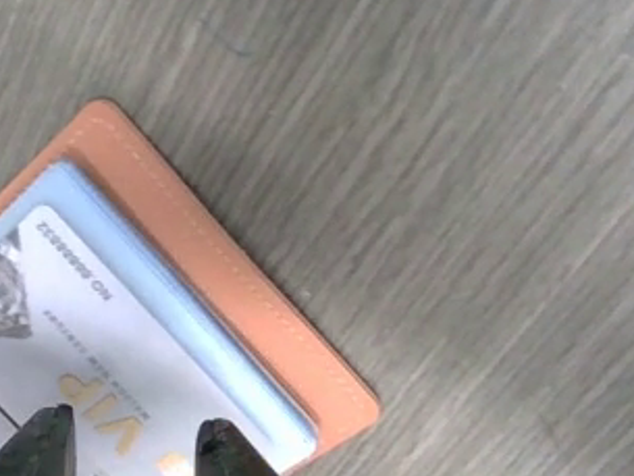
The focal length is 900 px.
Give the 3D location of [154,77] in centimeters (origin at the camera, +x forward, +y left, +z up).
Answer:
(20.4, 3.7, 3.6)

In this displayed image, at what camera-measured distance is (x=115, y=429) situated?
22.5 cm

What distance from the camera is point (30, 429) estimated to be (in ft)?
0.44

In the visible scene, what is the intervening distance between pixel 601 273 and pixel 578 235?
0.01 m

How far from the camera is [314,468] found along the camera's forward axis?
235 millimetres

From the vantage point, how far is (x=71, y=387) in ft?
0.73

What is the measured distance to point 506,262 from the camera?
0.21 metres

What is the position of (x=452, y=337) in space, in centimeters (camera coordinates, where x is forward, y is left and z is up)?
(21.7, -3.0, -2.4)

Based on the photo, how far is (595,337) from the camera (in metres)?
0.21

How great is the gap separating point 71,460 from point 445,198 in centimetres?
10.3

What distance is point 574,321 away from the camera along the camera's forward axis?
211mm

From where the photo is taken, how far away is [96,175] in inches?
8.33

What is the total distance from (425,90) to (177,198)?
5.9 cm

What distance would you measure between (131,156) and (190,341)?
46 millimetres

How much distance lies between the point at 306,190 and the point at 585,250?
61 mm

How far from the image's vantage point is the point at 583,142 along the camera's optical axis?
0.20 metres

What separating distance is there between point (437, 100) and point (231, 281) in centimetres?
6.1

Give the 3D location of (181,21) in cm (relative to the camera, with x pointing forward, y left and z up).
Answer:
(19.9, 3.0, 4.7)
